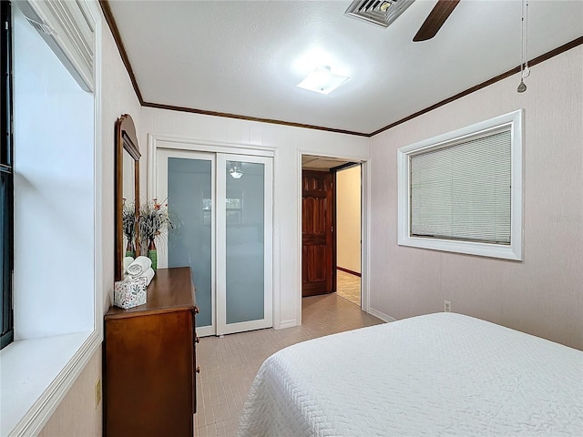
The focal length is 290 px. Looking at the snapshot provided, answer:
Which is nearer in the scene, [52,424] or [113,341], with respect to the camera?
[52,424]

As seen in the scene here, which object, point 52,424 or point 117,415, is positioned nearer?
point 52,424

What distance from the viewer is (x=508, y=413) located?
95cm

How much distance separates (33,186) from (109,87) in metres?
0.74

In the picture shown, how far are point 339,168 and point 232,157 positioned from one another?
7.67ft

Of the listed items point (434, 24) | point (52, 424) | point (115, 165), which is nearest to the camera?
point (52, 424)

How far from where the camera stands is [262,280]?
3432 millimetres

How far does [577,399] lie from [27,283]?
208 centimetres

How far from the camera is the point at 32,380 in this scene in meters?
0.91

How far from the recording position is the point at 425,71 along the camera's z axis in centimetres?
226

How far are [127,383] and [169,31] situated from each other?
200cm

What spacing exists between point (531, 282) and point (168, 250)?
10.5 feet

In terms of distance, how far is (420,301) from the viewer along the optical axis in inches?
124

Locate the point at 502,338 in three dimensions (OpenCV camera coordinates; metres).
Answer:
(1.09, 0.62, 1.51)

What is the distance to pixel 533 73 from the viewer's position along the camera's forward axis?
83.2 inches

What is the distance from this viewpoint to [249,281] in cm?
337

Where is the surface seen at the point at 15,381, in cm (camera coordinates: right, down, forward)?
(-85, 50, 90)

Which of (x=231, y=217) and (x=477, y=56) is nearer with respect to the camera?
(x=477, y=56)

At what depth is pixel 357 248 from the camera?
6.61 metres

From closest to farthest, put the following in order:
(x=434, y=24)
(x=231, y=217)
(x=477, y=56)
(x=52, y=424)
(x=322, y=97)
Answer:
(x=52, y=424)
(x=434, y=24)
(x=477, y=56)
(x=322, y=97)
(x=231, y=217)

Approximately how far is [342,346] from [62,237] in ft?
4.43

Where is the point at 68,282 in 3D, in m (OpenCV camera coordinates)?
(-0.94, 0.27, 1.23)

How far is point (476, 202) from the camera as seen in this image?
2658mm
